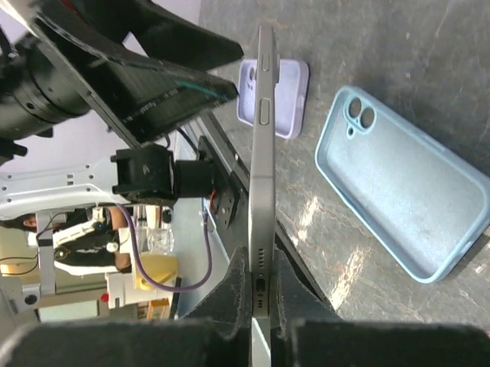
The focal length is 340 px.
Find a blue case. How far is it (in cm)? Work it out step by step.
Location: (425, 203)
Opposite edges: (366, 226), (429, 136)
Size in pixels = sqrt((429 - 366)^2 + (226 - 136)^2) = 110 px
Actual size: about 7.5 cm
Depth = focal length * actual size / size in pixels = 340 * 7.5 / 110 = 23.2 cm
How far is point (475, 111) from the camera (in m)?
0.187
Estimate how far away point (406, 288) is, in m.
0.234
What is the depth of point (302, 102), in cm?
33.0
